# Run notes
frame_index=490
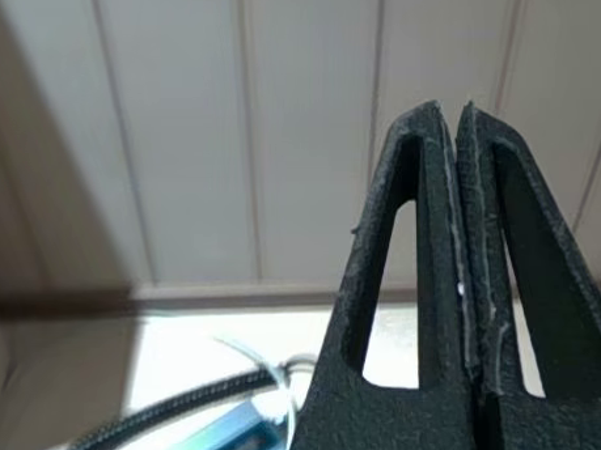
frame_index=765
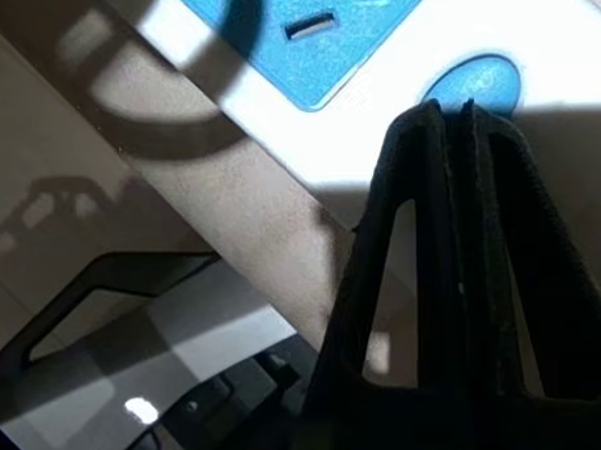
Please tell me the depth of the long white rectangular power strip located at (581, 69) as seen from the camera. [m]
Approximately 0.134 m
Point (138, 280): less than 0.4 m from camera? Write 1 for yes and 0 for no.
0
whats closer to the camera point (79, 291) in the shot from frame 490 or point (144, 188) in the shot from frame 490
Point (144, 188) in the shot from frame 490
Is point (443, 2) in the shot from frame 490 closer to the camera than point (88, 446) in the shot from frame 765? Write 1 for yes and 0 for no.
1
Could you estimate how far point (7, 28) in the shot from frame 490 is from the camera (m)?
Approximately 0.719 m
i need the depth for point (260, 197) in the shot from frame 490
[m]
Approximately 0.864 m
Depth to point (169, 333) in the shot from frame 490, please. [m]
Approximately 0.979 m
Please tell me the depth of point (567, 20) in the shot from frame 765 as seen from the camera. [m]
Approximately 0.133 m
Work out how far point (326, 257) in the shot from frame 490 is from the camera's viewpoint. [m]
Approximately 0.934 m
